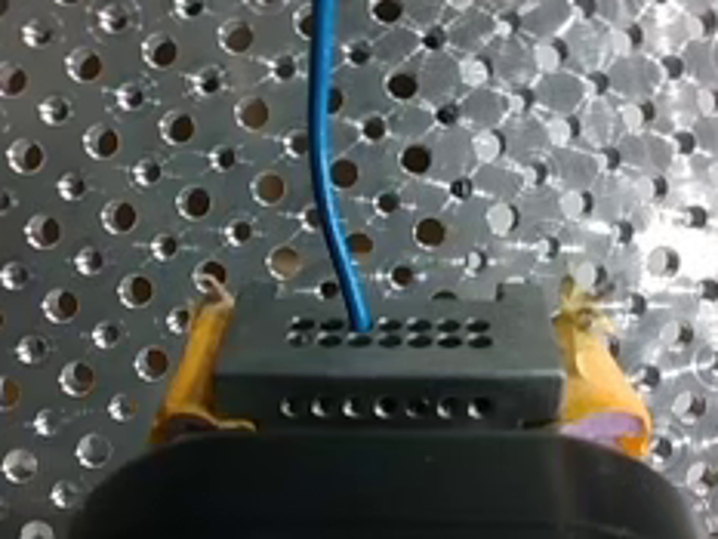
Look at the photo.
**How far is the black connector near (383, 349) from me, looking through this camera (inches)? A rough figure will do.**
4

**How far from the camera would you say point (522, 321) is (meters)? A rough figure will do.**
0.12

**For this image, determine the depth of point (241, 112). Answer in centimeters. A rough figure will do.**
25

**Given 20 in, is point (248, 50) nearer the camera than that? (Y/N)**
Y

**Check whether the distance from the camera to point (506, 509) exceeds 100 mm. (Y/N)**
N

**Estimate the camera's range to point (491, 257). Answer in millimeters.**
249

